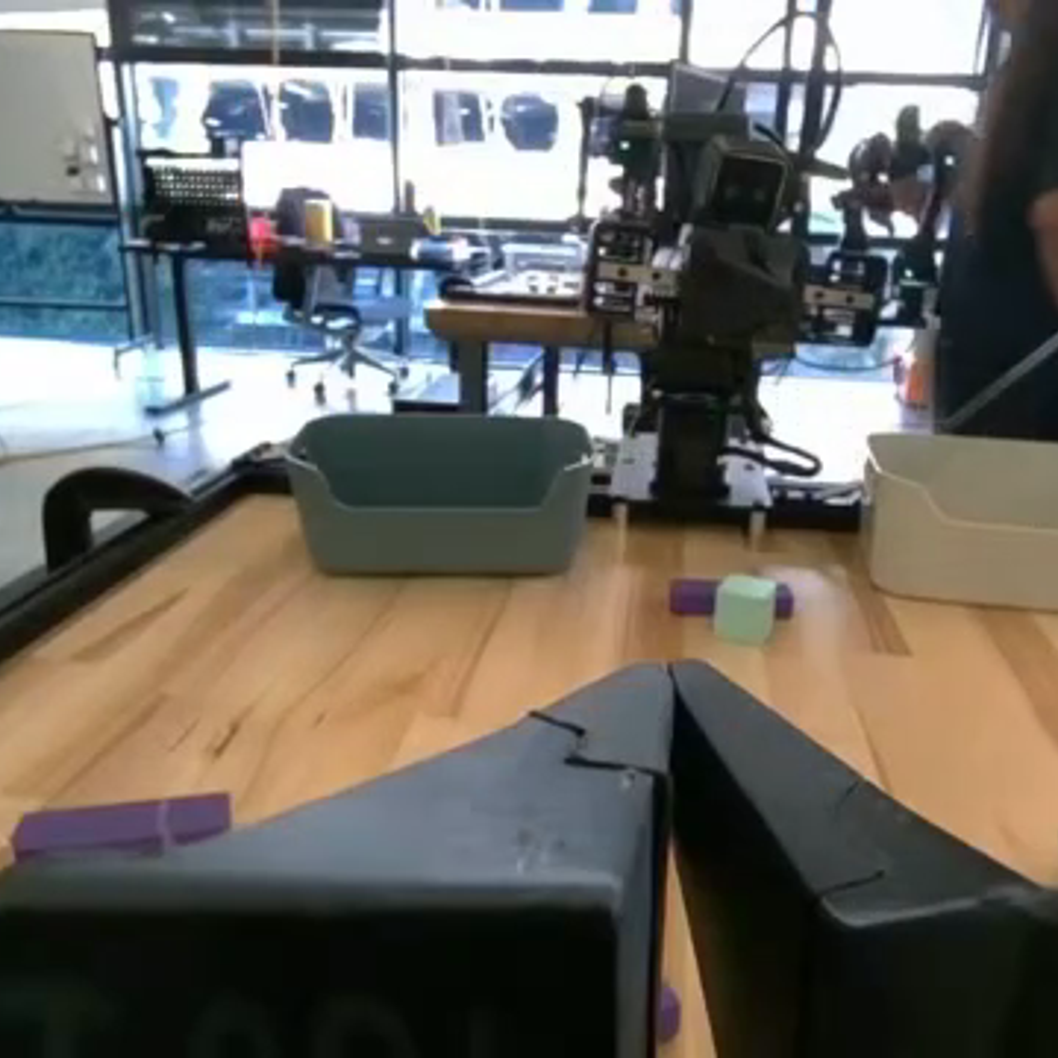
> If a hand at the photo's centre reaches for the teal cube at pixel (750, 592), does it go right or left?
right
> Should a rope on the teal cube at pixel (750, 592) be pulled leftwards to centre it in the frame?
yes
